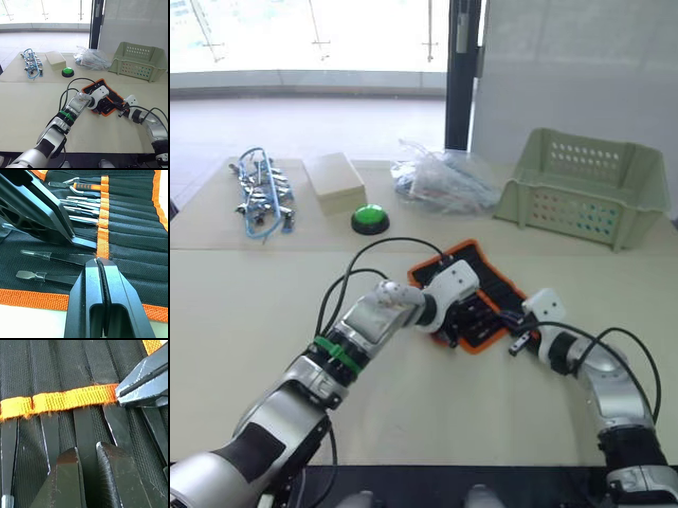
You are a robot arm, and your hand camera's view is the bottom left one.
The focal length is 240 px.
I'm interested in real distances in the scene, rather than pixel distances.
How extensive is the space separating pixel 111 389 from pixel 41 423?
4.0cm

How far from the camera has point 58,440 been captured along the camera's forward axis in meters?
0.108

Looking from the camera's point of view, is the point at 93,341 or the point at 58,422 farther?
the point at 93,341

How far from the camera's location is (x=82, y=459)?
3.95 inches

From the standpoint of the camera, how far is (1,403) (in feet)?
0.377

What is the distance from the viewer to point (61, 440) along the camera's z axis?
107 mm

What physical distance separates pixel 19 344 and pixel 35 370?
0.070 feet

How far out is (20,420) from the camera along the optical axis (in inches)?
4.50

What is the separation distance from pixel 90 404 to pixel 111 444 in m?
0.025

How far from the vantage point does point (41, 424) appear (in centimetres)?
11.4

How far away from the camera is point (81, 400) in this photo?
0.392 feet

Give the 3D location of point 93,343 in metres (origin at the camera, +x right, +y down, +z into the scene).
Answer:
(0.006, -0.047, 0.140)

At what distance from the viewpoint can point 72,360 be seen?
0.134 m

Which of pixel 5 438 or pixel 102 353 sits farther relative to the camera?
pixel 102 353

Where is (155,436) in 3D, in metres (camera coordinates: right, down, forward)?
(0.034, 0.006, 0.118)

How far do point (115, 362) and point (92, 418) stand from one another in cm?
4.2

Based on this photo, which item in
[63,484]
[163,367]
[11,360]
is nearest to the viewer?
[63,484]

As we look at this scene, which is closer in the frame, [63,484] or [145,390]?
[63,484]

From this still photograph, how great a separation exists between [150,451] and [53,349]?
3.05 inches

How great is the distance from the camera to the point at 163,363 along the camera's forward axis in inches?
4.10

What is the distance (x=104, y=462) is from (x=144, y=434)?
4.2cm

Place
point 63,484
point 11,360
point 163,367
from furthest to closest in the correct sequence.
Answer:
point 11,360 → point 163,367 → point 63,484

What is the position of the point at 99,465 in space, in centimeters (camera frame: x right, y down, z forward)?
(0.6, 1.6, 9.5)
